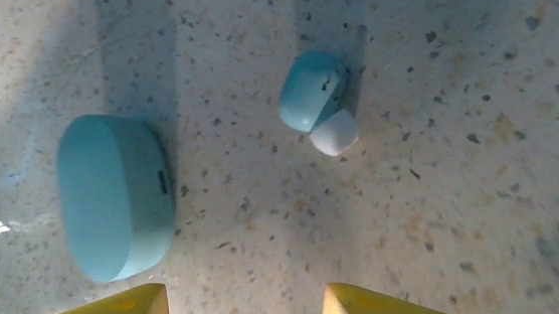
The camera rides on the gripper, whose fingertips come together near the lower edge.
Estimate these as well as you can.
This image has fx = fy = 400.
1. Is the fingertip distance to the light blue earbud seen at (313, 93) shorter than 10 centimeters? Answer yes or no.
Yes
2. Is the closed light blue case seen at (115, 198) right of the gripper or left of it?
Left
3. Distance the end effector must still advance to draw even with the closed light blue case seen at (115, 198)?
4.0 centimeters
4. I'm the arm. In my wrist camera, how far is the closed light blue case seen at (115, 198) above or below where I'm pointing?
Up: 0.3 centimeters
